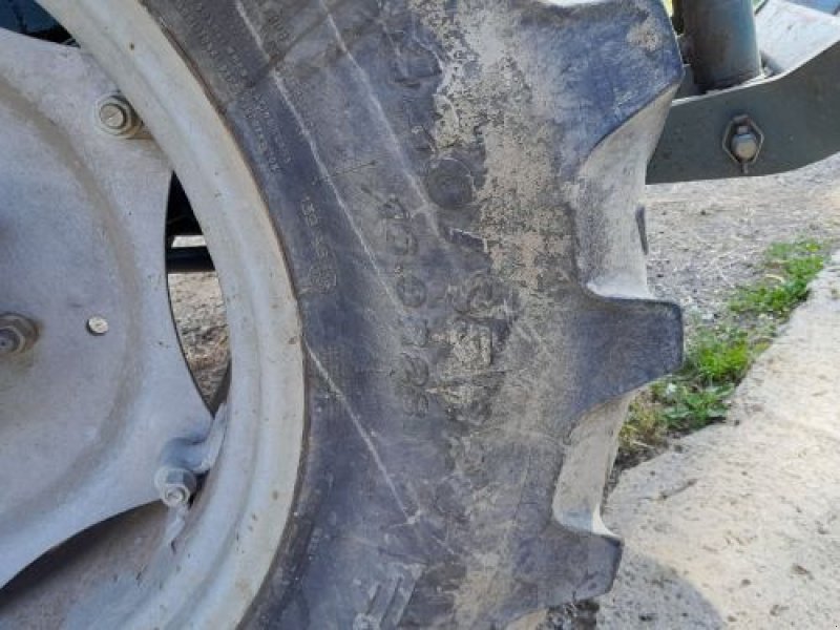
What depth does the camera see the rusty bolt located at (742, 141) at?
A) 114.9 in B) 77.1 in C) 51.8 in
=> C
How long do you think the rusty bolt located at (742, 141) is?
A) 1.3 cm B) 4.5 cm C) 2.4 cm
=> B
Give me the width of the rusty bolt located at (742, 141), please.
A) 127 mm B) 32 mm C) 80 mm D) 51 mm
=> B
